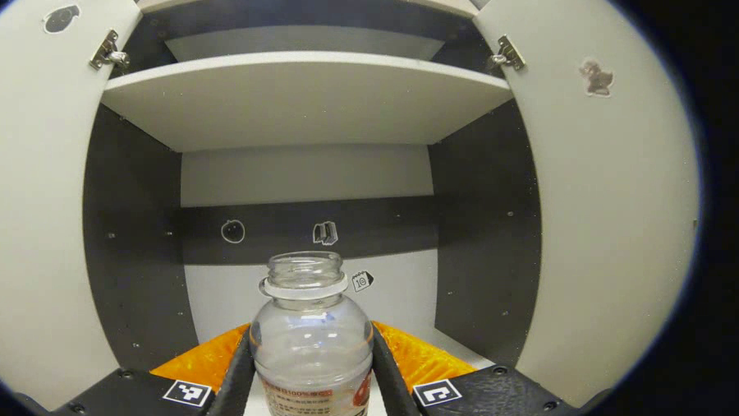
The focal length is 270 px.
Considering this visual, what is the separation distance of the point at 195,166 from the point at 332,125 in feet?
0.790

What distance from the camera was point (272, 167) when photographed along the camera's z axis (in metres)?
0.404

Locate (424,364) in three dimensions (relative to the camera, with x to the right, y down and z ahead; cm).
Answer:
(2.8, 7.5, 9.3)

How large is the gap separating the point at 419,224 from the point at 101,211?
0.474m

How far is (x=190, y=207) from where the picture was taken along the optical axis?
1.151 ft

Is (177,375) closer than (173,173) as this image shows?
Yes

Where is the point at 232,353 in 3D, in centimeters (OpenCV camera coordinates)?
(-5.9, 7.9, 9.3)

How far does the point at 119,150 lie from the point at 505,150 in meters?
0.459

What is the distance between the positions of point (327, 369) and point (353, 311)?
33mm

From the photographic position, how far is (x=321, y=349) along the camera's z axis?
3.58 inches

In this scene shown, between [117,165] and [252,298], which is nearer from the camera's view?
[117,165]

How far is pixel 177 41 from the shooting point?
9.06 inches

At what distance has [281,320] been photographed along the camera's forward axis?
0.096m

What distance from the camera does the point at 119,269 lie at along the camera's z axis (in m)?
0.165

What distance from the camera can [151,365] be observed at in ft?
0.554

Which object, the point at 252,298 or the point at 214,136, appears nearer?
the point at 214,136

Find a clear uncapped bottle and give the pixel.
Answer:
(314, 352)

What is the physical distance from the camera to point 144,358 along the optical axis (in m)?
0.162
